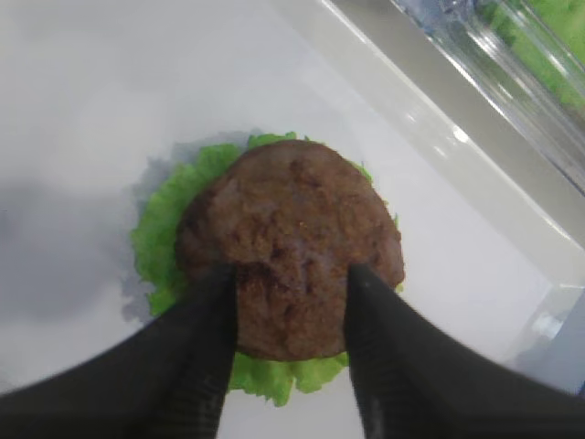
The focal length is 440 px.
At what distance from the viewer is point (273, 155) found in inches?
7.19

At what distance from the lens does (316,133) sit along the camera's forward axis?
0.735ft

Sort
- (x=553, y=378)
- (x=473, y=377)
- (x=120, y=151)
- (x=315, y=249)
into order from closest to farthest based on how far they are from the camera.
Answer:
1. (x=473, y=377)
2. (x=315, y=249)
3. (x=120, y=151)
4. (x=553, y=378)

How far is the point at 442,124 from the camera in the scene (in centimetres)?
24.3

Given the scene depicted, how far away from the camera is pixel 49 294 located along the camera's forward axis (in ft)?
0.642

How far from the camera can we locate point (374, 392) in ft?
0.299

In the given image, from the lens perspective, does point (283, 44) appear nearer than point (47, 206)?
No

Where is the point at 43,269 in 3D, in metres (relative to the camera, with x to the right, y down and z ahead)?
(-0.109, 0.028, 0.194)

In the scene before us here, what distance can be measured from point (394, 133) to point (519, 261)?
0.353 feet

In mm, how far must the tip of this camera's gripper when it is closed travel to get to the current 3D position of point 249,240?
56

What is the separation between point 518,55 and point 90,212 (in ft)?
0.654

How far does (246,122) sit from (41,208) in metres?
0.097

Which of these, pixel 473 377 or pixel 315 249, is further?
pixel 315 249

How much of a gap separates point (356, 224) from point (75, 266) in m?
0.124

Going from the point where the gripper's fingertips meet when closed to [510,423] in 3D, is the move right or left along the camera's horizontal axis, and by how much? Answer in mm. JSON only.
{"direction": "right", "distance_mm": 25}

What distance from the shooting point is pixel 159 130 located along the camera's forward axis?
8.02 inches

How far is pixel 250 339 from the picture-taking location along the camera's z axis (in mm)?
179

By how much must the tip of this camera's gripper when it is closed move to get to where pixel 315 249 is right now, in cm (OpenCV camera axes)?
(0.9, -0.8, 5.7)

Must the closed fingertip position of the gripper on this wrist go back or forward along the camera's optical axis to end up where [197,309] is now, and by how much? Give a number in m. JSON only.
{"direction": "back", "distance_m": 0.032}

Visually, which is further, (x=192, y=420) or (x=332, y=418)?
(x=332, y=418)

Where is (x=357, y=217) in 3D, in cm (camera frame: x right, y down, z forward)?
(2.6, 0.5, 18.6)

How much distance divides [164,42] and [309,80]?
0.070 m

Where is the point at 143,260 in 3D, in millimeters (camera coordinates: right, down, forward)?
(-63, 23, 185)

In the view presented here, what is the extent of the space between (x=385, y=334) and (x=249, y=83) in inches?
6.27

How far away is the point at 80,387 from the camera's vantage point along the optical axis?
60mm

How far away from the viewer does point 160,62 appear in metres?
0.202

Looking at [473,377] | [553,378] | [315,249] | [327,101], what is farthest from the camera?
[553,378]
